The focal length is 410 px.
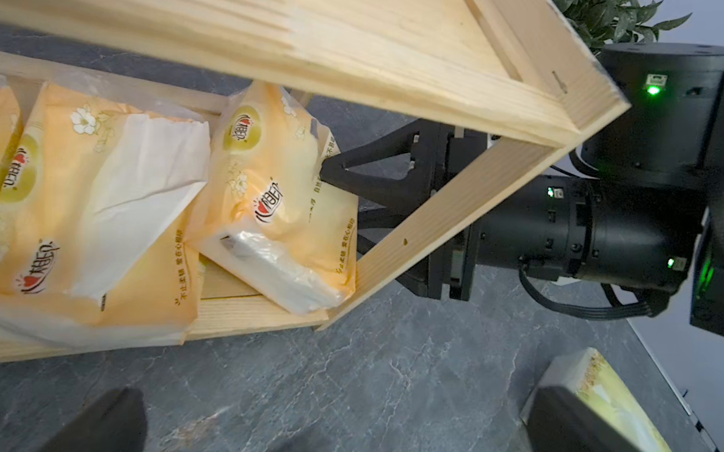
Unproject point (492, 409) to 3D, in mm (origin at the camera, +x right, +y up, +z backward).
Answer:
(104, -137, -363)

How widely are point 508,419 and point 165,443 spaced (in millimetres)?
269

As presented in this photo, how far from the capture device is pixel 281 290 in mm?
249

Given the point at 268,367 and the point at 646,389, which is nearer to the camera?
the point at 268,367

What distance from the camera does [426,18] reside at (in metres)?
0.15

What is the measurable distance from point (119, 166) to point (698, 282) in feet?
0.87

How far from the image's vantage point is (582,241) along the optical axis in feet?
0.70

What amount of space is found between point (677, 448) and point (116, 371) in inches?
21.44

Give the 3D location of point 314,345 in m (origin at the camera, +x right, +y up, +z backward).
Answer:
(-0.035, -0.077, -0.298)

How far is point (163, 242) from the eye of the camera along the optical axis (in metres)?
0.21

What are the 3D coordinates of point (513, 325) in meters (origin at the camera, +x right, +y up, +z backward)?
(0.146, -0.088, -0.429)

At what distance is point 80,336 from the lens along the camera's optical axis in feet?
0.60

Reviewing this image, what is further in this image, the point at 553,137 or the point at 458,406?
the point at 458,406

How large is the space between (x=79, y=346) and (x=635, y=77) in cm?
27.2

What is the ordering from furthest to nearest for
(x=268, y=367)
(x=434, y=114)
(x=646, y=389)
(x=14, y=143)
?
(x=646, y=389) > (x=268, y=367) > (x=14, y=143) > (x=434, y=114)

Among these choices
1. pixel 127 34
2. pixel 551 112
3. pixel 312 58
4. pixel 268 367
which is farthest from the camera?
pixel 268 367

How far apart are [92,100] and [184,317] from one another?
0.11 meters

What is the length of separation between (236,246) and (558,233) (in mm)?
165

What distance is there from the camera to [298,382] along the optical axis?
28.0 cm

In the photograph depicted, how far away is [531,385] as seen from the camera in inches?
15.83

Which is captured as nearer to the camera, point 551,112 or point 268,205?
point 551,112

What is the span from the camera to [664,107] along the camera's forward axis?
17.7 centimetres

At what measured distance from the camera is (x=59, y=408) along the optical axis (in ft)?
0.67
